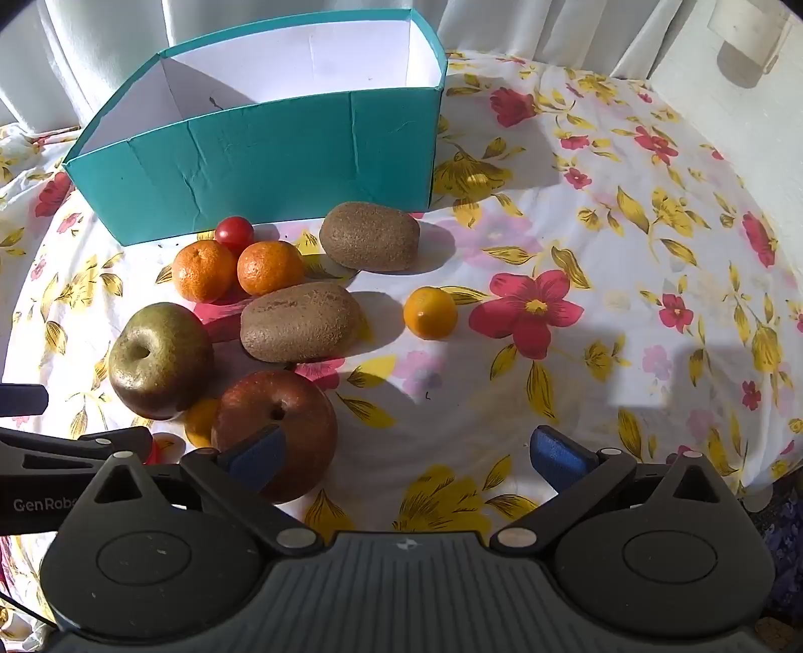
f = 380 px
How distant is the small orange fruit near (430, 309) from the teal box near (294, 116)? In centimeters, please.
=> The distance is about 14.3 centimeters.
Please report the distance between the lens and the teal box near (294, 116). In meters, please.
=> Looks like 0.186 meters.
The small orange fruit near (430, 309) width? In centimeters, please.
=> Just about 3.2 centimeters.
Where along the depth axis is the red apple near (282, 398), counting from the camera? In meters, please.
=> It's roughly 0.171 meters from the lens.
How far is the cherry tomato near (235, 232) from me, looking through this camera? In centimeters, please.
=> Somewhere near 24.1 centimeters.
